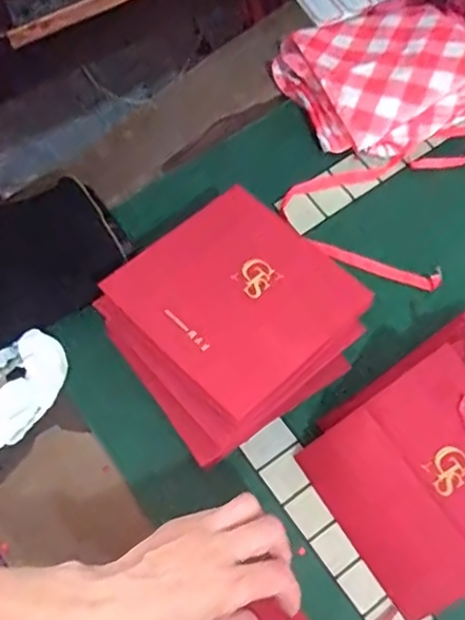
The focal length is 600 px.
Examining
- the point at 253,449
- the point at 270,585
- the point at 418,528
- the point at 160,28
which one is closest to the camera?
the point at 270,585

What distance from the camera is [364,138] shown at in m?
0.525

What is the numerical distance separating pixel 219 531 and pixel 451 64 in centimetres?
42.3

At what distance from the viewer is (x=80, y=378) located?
46.7 cm

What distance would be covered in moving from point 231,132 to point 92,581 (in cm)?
40.0

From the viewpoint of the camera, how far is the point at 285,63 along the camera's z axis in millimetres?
569

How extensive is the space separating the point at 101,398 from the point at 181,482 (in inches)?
3.54

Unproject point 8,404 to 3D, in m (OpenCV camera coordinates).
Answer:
(-0.166, 0.071, 0.446)

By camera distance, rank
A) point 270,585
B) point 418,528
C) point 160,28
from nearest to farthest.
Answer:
point 270,585, point 418,528, point 160,28

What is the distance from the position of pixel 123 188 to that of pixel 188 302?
6.43 inches

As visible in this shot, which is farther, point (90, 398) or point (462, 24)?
point (462, 24)

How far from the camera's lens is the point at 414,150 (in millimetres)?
542

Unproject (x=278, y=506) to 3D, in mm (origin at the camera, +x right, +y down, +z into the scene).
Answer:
(34, 146, 435)

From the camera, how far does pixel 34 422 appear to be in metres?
0.454

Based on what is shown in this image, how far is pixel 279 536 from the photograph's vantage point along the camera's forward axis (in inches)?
13.94

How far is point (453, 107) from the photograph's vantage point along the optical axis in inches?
20.66

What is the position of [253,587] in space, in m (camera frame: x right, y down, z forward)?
(0.012, 0.158, 0.331)

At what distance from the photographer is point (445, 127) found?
0.552m

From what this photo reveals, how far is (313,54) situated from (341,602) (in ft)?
1.507

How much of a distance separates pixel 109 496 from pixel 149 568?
11.1 centimetres

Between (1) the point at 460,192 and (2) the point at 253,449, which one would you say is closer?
(2) the point at 253,449

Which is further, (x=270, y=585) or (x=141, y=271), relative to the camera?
(x=141, y=271)

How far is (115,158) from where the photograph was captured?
1.827ft
